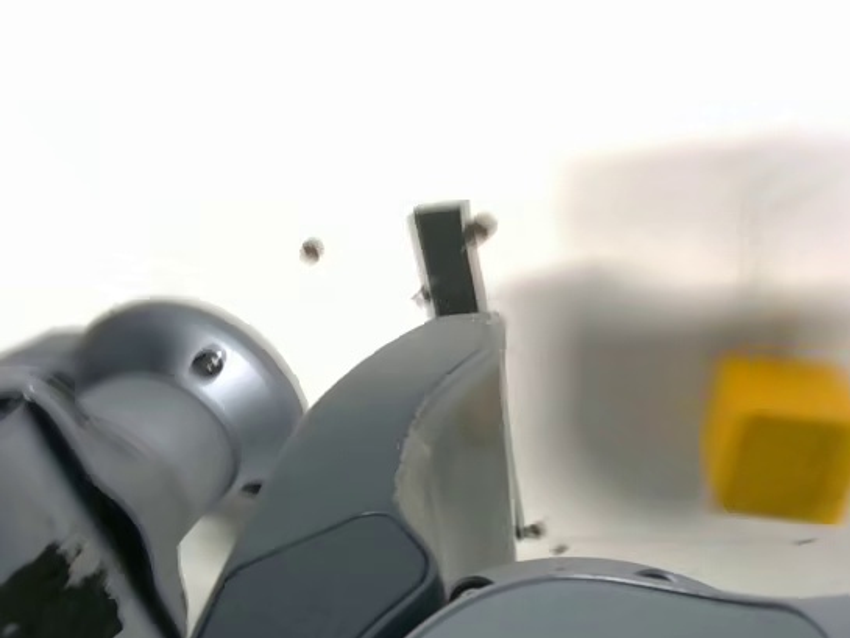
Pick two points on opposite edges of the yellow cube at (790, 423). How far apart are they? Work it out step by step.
Physical span ≈ 5.4 cm
Edge pixels: (777, 516), (799, 362)
Apparent span = √((799 - 777)² + (516 - 362)²) = 156 px
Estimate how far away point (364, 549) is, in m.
0.07
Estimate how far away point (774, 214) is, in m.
0.19
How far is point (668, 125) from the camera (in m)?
0.19
